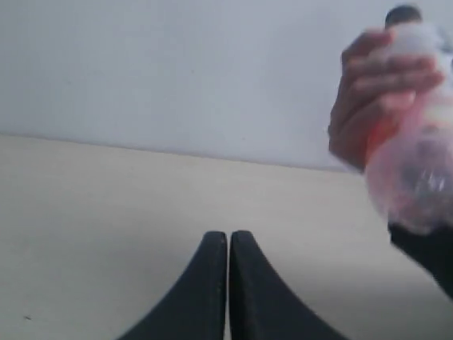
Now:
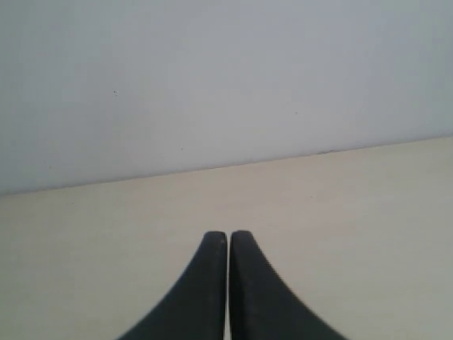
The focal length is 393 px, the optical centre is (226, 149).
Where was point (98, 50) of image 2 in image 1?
[187, 31]
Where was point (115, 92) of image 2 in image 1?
[193, 73]
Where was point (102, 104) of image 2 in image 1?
[178, 82]
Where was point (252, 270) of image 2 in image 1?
on the gripper
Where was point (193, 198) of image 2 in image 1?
[247, 196]
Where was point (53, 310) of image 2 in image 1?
[106, 284]
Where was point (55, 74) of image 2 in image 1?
[140, 45]
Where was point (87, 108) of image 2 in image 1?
[163, 82]
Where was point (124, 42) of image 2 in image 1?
[214, 28]
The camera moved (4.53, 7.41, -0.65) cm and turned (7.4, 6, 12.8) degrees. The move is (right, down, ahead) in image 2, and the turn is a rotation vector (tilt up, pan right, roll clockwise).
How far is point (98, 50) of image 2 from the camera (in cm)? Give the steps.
Same point in image 1: (187, 31)
Lens distortion: small
Without the rotation = (187, 31) rotated by (-7.4, -6, -12.8) degrees = (127, 98)
Disparity in y = 98 - 50 = 48 px
Pixels from centre = 98 - 149 = -51 px
Depth = (focal length * move down - pixels from centre * move ahead) / disparity = (393 * 7.41 - (-51) * (-0.65)) / 48 = (2912.13 - 33.15) / 48 = 2878.98 / 48 = 60.0 cm
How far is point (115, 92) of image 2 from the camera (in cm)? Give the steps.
Same point in image 1: (193, 73)
Lens distortion: small
Without the rotation = (193, 73) rotated by (-7.4, -6, -12.8) degrees = (142, 137)
Disparity in y = 137 - 92 = 45 px
Pixels from centre = 137 - 149 = -12 px
Depth = (focal length * move down - pixels from centre * move ahead) / disparity = (393 * 7.41 - (-12) * (-0.65)) / 45 = (2912.13 - 7.8) / 45 = 2904.33 / 45 = 64.5 cm
